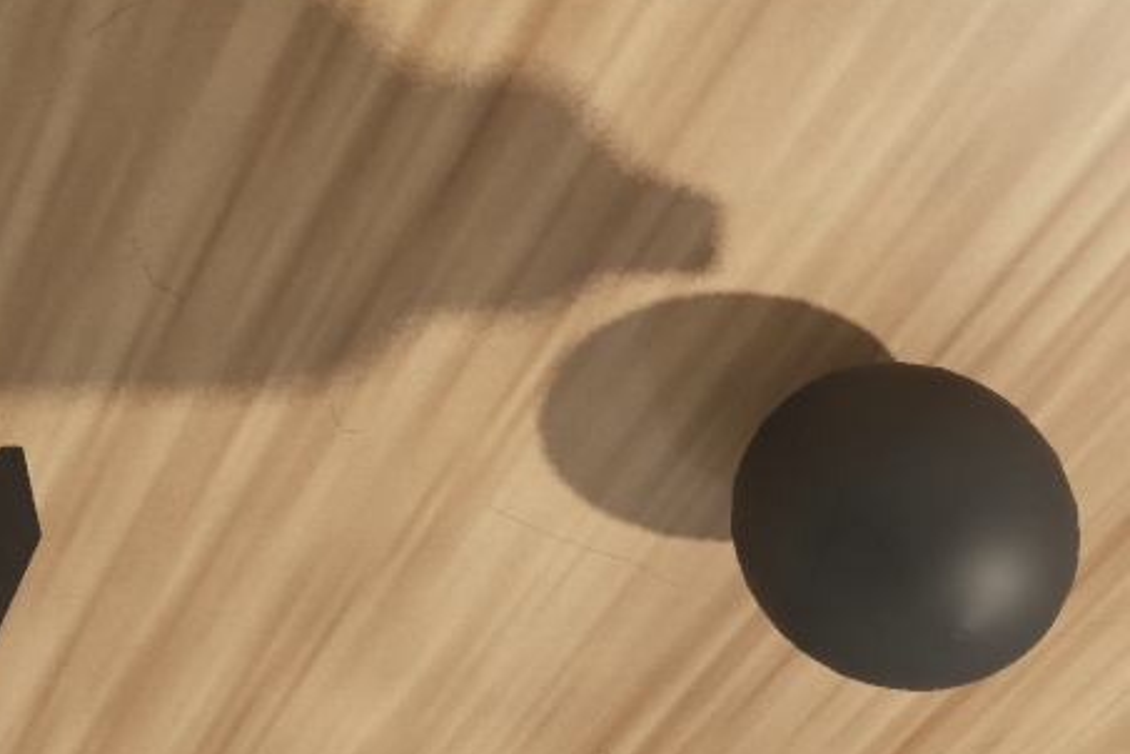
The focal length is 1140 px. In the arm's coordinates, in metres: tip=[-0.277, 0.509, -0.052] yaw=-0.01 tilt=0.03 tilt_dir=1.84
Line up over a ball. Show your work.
Ball: at (904, 525)
Where the gripper would land: (547, 277)
Offset right in the image: about 0.036 m
Offset up in the image: about -0.014 m
Image right, in the arm's axes = (cos(yaw), sin(yaw)) = (cos(-0.01), sin(-0.01)) = (1.000, -0.010)
Image up, in the arm's axes = (-sin(yaw), cos(yaw)) = (0.010, 1.000)
Move = offset right * image right + offset up * image up = 0.036 * (1.000, -0.010) + (-0.014) * (0.010, 1.000) = (0.036, -0.014) m
New position = tip + move = (-0.277, 0.509) + (0.036, -0.014) = (-0.241, 0.495) m
Distance to move = sqrt(0.036^2 + (-0.014)^2) = 0.039 m
Lined up to begin with (within 0.02 m)? 0.039 >= 0.02, so no
